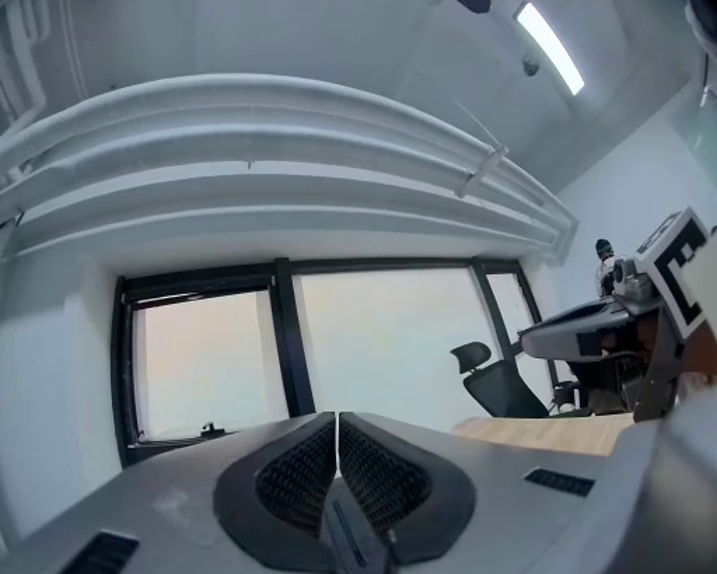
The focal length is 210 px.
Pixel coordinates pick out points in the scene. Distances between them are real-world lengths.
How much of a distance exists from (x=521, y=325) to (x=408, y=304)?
1.424 meters

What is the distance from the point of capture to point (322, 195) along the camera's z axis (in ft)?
3.457

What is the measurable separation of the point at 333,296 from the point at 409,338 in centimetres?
53.6

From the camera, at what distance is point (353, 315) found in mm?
1209

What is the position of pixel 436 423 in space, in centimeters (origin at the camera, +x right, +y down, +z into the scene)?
(48.9, 80.5, 109.6)

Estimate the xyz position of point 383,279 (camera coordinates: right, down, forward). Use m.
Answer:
(0.162, -0.052, 1.404)

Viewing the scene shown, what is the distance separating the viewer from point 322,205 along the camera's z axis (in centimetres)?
105.1

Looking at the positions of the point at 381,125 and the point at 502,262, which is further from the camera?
the point at 502,262

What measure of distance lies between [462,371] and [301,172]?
1.383 metres

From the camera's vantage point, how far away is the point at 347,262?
129.7cm

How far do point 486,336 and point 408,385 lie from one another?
0.896 meters

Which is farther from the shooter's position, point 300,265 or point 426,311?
point 426,311

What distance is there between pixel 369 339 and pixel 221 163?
1.103 metres

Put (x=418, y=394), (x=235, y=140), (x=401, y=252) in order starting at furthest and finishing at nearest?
(x=401, y=252), (x=418, y=394), (x=235, y=140)

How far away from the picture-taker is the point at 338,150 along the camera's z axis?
811 millimetres

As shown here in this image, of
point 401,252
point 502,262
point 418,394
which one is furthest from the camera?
point 502,262

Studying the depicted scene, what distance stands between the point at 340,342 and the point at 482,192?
52.62 inches

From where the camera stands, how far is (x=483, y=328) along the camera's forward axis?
1615 millimetres

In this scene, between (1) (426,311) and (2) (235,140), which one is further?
(1) (426,311)

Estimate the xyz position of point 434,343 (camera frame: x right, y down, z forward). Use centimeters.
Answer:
(50.9, 36.5, 133.9)

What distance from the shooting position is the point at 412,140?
0.910 m

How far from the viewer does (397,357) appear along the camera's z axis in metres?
1.191

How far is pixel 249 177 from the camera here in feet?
2.683
